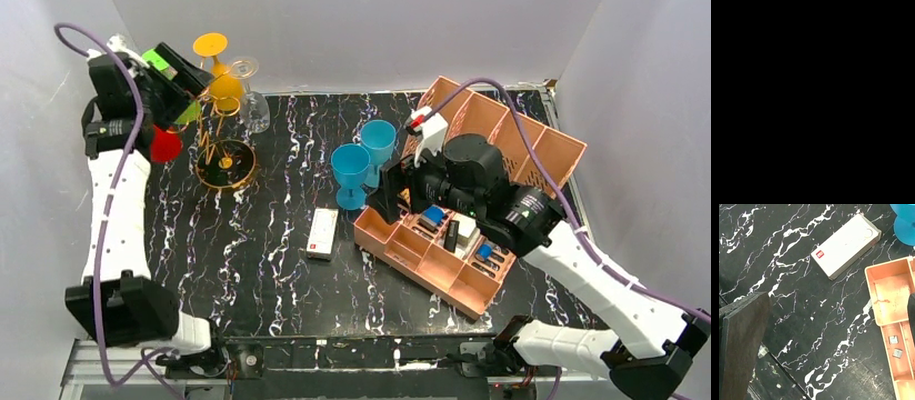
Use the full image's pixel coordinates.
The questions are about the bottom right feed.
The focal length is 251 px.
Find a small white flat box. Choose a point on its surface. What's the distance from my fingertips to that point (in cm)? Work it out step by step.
Where the fingertips would meet: at (836, 297), depth ≈ 14.9 cm
Small white flat box: at (846, 246), depth ≈ 43.0 cm
Ahead = object depth - fingertip depth = 43.0 - 14.9 = 28.1 cm
Right of the fingertips ≈ 0.2 cm
Down from the fingertips ≈ -5.4 cm
Distance = √(ahead² + right² + down²) = √(28.1² + 0.2² + (-5.4)²) = 28.6 cm
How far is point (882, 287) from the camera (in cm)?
43.1
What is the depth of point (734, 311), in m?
0.11
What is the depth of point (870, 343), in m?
0.42
